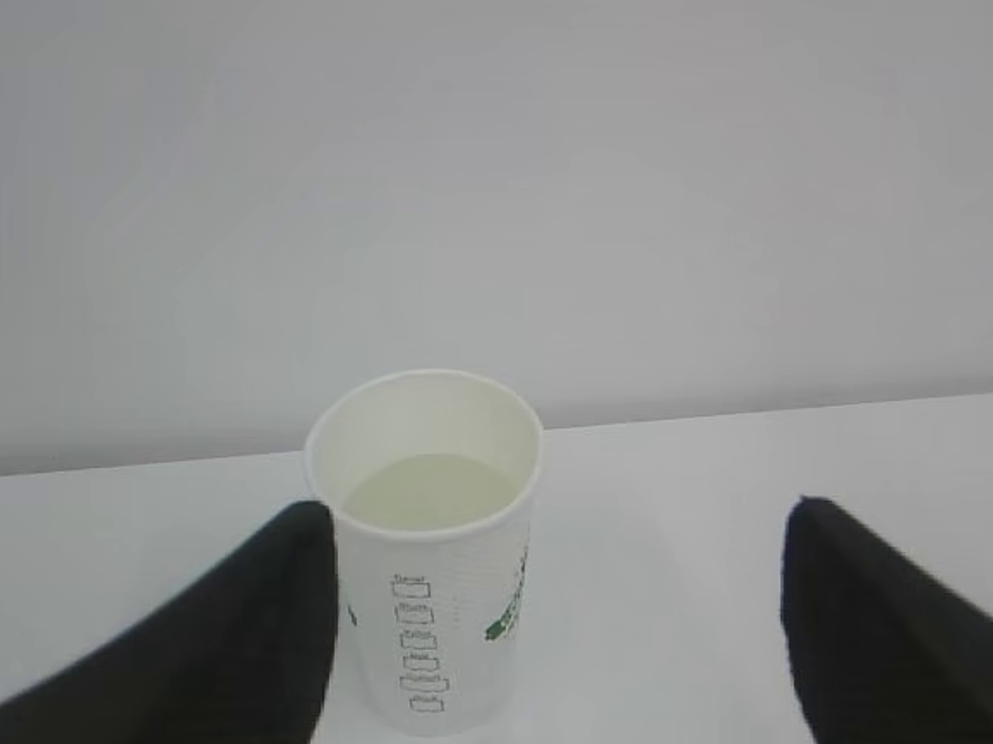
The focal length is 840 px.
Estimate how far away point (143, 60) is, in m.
0.352
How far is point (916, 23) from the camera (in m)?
0.398
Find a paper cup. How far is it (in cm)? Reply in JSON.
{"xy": [431, 594], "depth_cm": 26.2}
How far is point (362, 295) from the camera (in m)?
0.436
